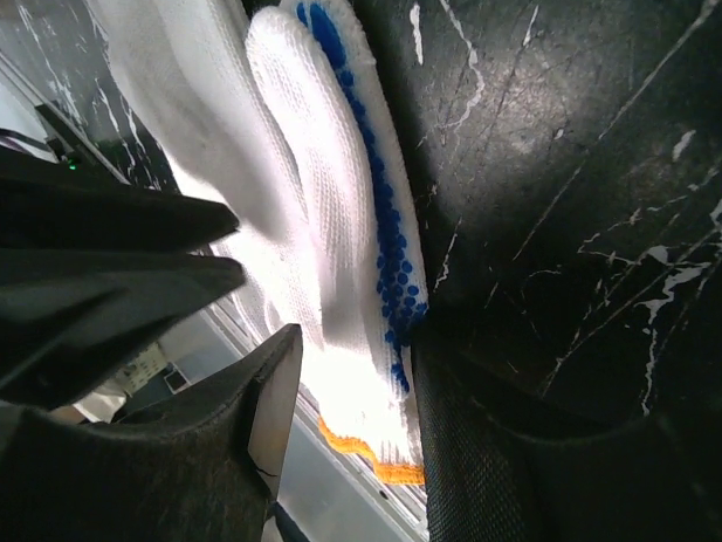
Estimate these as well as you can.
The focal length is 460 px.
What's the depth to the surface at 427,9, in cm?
8.6
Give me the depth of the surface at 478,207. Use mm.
103
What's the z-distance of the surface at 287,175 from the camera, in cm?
13.4
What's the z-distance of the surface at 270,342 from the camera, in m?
0.122
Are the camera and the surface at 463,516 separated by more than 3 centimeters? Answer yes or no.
yes
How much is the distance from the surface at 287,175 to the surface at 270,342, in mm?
49
